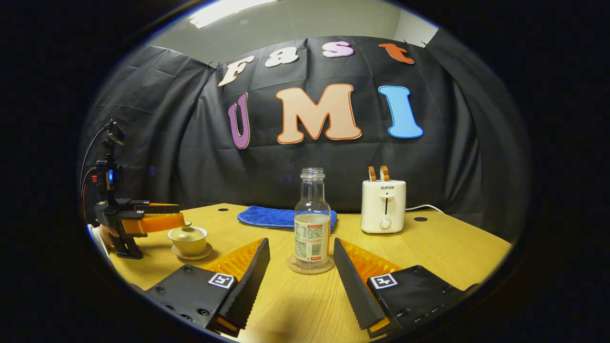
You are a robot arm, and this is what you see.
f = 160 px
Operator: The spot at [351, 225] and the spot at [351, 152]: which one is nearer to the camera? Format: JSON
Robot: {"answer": "spot at [351, 225]"}
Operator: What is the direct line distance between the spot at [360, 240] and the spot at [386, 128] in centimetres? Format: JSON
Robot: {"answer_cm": 48.8}
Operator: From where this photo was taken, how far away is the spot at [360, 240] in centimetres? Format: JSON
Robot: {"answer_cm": 34.3}
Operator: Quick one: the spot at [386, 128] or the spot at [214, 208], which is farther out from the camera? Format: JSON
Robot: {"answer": "spot at [214, 208]"}
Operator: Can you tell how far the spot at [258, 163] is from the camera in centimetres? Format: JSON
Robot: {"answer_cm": 73.4}
